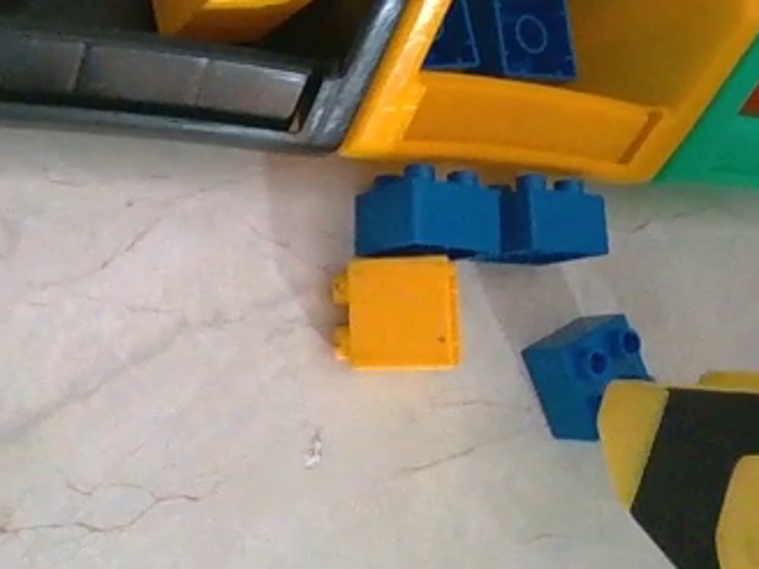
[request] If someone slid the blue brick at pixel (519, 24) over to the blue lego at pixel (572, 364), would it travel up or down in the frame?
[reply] down
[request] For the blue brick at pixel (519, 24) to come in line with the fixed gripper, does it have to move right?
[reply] no
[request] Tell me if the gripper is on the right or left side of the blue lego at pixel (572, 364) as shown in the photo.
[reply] left
